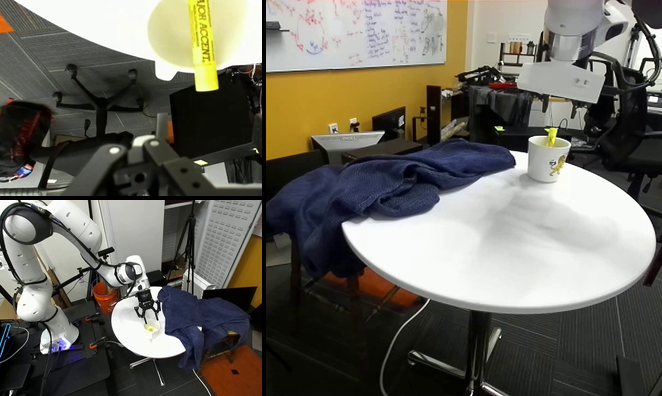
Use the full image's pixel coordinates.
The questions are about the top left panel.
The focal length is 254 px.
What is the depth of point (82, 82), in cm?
167.1
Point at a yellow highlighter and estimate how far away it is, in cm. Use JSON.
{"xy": [202, 33], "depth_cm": 18.4}
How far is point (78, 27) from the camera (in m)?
0.277
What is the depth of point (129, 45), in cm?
31.0
